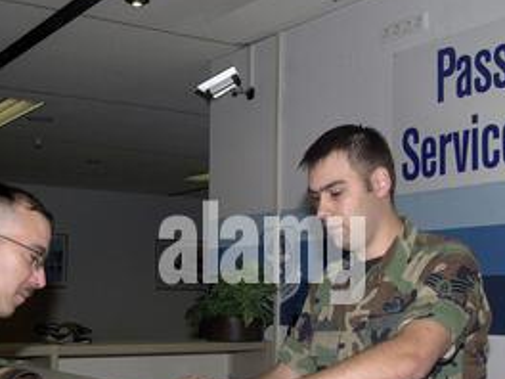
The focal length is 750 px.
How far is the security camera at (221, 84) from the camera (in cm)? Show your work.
Edges: (194, 91), (254, 88)
Physical size ≈ 38.5 cm
Size in the image = √((254 - 194)² + (91 - 88)²) = 60 px
Distance = focal length · physical size / size in the image = 750 · 38.5 / 60 = 481.2 cm
